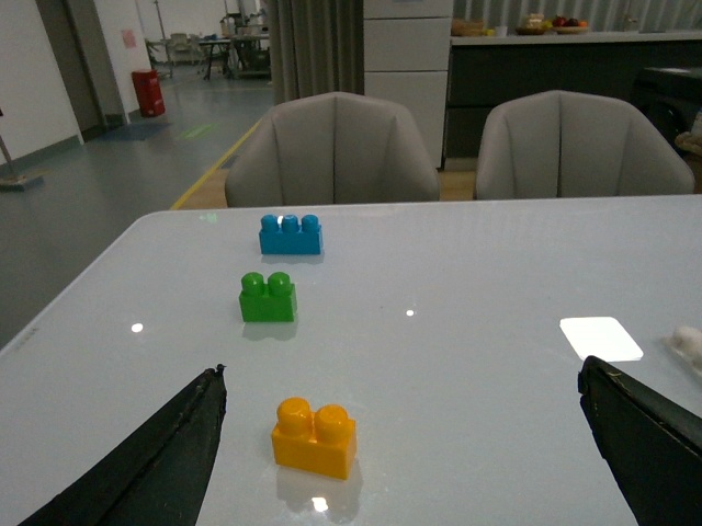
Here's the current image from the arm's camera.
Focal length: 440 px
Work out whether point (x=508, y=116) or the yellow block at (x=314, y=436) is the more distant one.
When point (x=508, y=116) and the yellow block at (x=314, y=436) are compared by camera distance, the farther is point (x=508, y=116).
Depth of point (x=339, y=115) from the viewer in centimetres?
From the viewpoint of this photo, point (x=339, y=115) is 103.2 cm away.
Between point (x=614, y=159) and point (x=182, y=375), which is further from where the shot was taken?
When point (x=182, y=375) and point (x=614, y=159) are compared by camera distance, the farther is point (x=614, y=159).
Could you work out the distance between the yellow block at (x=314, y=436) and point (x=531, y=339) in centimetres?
The actual distance between the yellow block at (x=314, y=436) and point (x=531, y=339) is close to 29.2 cm.
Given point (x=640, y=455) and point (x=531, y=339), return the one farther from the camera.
Of point (x=640, y=455) and point (x=531, y=339), the more remote from the camera is point (x=531, y=339).
